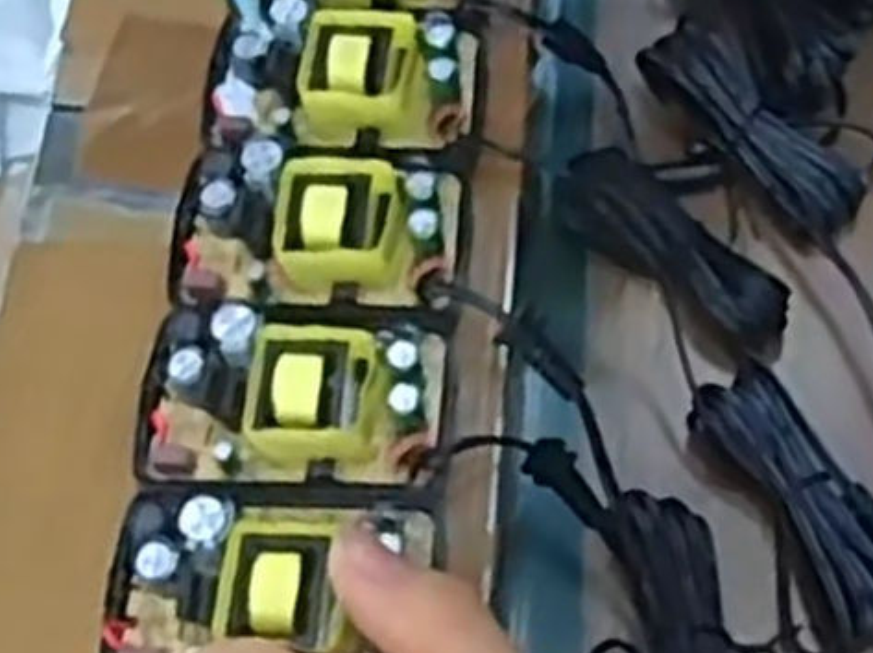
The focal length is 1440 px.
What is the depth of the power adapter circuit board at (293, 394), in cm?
32.5
